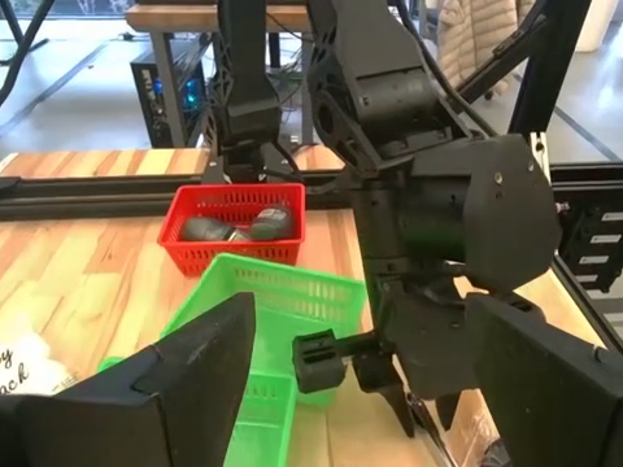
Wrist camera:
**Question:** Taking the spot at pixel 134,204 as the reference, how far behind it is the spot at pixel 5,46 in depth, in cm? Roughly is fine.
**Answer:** 334 cm

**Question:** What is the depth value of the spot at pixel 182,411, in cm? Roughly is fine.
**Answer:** 6 cm

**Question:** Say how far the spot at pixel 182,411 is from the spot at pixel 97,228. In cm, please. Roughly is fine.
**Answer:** 55 cm

